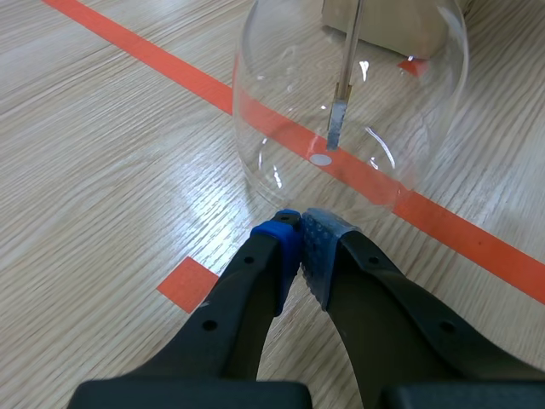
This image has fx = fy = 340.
**Question:** Tell me the distance from the camera to the spot at (474, 359). In metres, please.
**Answer:** 0.071

**Question:** Tell me the distance from the camera to the spot at (237, 230). In metres, please.
**Answer:** 0.160

**Question:** Which is at less depth: the spot at (234, 57) or the spot at (237, 145)?
**Answer:** spot at (237, 145)

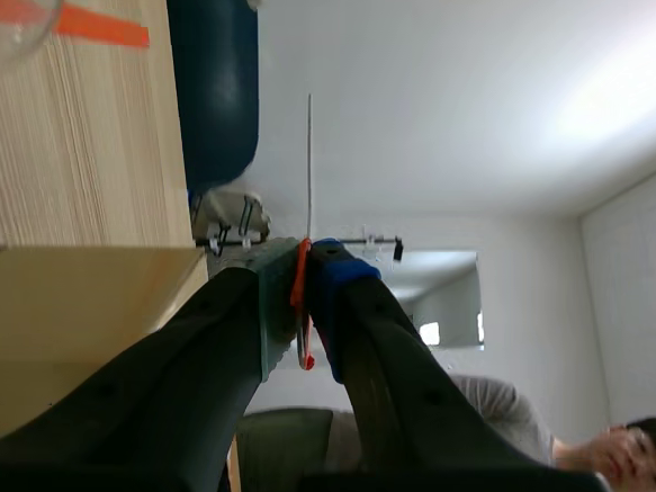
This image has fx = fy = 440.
**Question:** Tell me the distance from the camera to the spot at (612, 213). In metres, please.
**Answer:** 2.270

**Question:** Tell me the distance from the camera to the red handle at (299, 301). In metres, please.
**Answer:** 0.118

**Question:** Which is at less depth: the spot at (476, 169) or the spot at (482, 274)?
**Answer:** spot at (476, 169)

